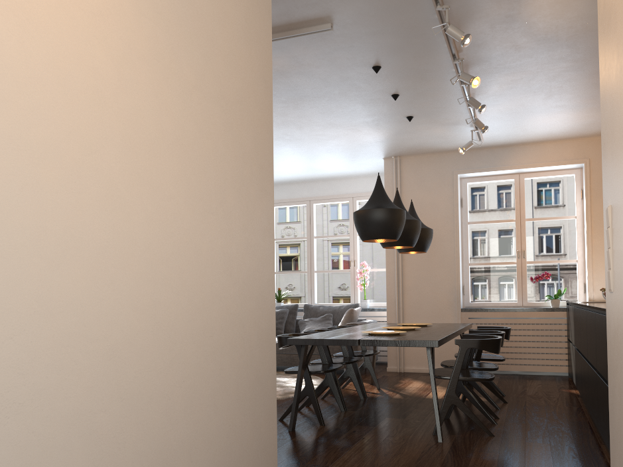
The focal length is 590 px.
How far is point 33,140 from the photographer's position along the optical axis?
1.39 metres

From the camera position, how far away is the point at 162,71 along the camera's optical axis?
1.92 m

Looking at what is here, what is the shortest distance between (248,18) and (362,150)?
16.2 ft

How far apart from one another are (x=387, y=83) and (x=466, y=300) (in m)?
3.45

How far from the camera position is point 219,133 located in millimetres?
2249

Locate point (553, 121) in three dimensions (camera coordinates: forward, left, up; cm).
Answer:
(631, -254, 117)

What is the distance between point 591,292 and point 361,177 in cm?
359

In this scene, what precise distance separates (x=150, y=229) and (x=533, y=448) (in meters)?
2.97

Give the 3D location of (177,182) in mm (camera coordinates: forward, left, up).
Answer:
(1957, 444, 169)

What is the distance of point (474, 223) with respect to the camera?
298 inches

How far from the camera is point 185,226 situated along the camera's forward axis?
1.98 meters

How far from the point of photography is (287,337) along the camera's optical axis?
4583mm

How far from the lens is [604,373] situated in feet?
11.4

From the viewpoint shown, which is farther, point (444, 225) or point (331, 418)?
point (444, 225)

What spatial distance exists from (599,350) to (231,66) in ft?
9.45

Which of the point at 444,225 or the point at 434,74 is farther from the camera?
the point at 444,225

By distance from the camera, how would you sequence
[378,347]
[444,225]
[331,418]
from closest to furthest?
[331,418] < [444,225] < [378,347]

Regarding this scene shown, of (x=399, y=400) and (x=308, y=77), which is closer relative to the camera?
(x=308, y=77)

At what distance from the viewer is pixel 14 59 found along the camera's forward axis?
1.36 meters

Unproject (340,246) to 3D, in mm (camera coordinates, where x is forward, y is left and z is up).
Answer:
(65216, -3231, -1458)

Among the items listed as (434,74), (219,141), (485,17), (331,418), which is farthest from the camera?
(434,74)

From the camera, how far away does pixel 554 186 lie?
5497cm

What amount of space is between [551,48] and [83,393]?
4214 millimetres
